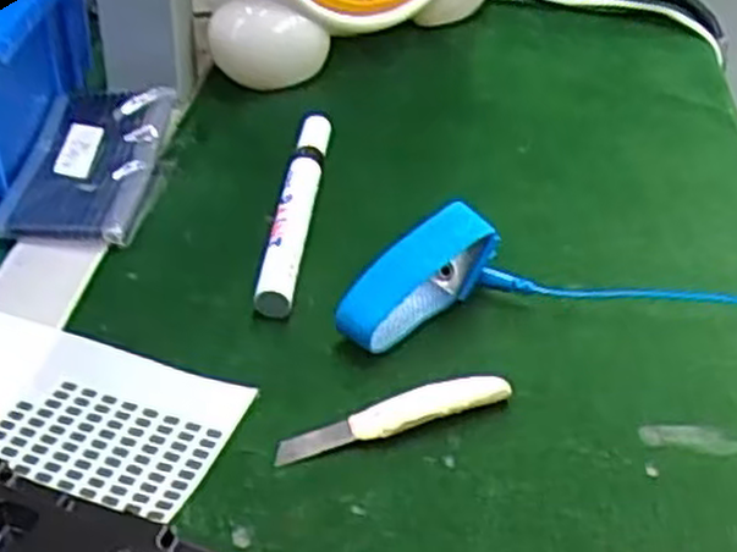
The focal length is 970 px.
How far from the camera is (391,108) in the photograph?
0.51m

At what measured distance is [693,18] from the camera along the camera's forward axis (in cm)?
61.1

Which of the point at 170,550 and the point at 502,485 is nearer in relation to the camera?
the point at 170,550

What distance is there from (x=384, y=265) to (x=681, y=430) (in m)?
0.12

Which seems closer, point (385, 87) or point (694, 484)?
point (694, 484)

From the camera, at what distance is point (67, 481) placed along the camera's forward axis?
0.32m

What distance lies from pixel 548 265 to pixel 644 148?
0.404ft

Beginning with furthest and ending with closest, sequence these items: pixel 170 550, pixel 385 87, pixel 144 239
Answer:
pixel 385 87
pixel 144 239
pixel 170 550

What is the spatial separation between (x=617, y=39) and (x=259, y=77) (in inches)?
8.71

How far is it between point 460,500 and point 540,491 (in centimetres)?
2.8

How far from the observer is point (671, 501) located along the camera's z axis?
32.1 centimetres

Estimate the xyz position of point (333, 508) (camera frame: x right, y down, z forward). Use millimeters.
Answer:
(-11, 75, 313)

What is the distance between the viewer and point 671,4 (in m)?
0.61

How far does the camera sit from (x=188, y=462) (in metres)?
0.32

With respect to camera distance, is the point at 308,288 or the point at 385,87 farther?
the point at 385,87

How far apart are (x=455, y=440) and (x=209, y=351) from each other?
100 mm

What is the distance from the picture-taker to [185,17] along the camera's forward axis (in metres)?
0.49

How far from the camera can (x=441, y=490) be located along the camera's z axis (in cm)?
32.0

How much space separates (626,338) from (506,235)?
7.7 cm

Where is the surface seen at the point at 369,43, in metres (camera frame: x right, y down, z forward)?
(0.001, -0.134, 0.558)

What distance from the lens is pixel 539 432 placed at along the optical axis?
13.57 inches

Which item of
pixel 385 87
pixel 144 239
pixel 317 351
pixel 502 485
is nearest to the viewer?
pixel 502 485

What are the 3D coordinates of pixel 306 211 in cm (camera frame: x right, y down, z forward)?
(-2.7, -2.8, 42.4)
